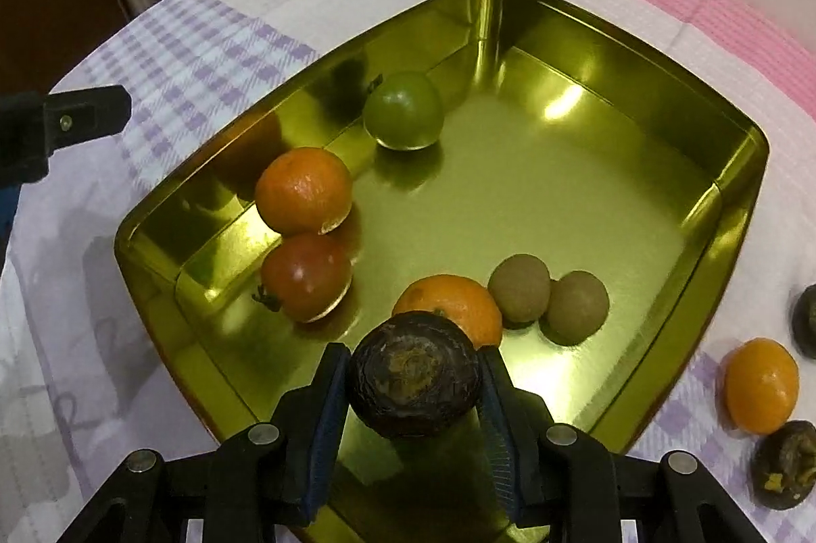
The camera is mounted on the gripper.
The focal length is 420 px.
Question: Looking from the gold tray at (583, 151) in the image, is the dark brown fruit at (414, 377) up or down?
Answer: down

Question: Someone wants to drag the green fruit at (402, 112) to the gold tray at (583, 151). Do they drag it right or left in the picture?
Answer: right

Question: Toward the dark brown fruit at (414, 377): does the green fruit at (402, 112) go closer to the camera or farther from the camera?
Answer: closer

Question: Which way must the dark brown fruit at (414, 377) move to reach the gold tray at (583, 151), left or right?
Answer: right

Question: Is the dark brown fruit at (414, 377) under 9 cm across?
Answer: Yes.

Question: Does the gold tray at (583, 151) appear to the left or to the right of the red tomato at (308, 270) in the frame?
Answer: right

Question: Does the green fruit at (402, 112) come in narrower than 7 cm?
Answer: Yes.

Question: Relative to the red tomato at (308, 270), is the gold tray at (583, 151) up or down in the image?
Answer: up

